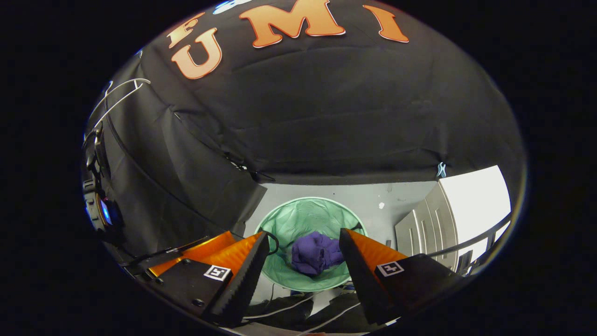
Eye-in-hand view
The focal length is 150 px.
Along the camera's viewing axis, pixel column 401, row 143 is 663 millimeters out.
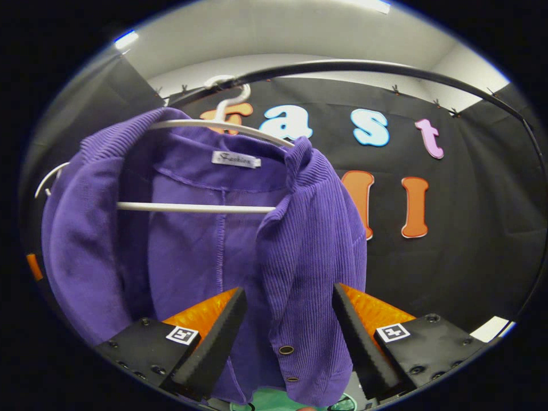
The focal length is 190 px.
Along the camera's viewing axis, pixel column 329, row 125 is 785 millimeters out.
